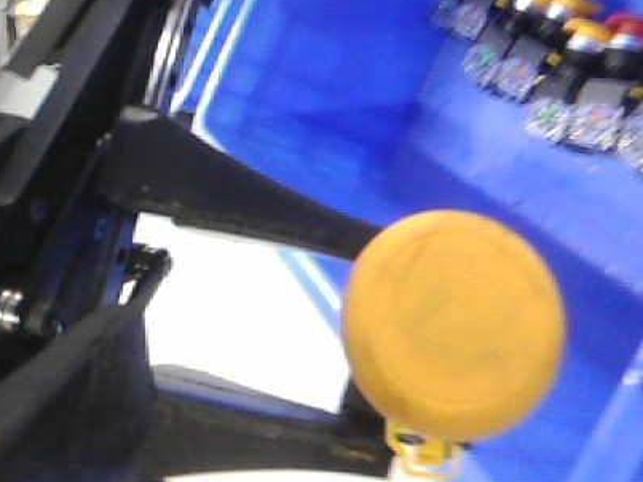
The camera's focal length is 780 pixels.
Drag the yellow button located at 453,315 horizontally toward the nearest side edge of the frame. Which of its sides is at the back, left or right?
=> Left
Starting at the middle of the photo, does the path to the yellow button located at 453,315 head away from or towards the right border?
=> Towards
